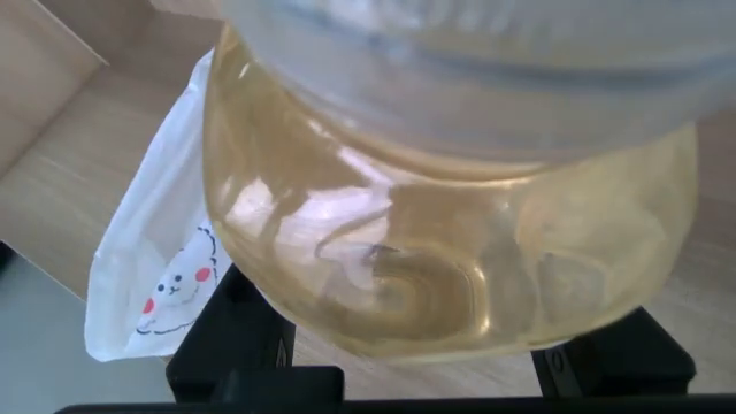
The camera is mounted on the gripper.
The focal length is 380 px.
the surface at (x=85, y=133) distance from viewpoint	62.0 centimetres
the surface at (x=101, y=275) vs the surface at (x=81, y=263) farther	The surface at (x=81, y=263)
range to the surface at (x=128, y=151)	57.4 centimetres
the surface at (x=81, y=263) distance from the surface at (x=365, y=383)	41.3 centimetres
